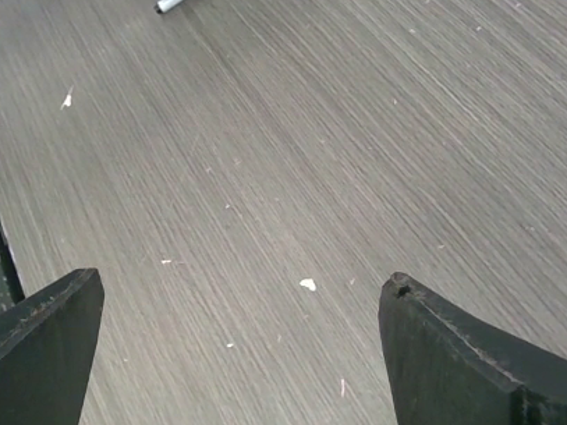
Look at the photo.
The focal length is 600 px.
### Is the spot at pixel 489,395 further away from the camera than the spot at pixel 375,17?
Nope.

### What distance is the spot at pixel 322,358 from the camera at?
355 mm.

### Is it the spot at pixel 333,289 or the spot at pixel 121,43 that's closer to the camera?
The spot at pixel 333,289.

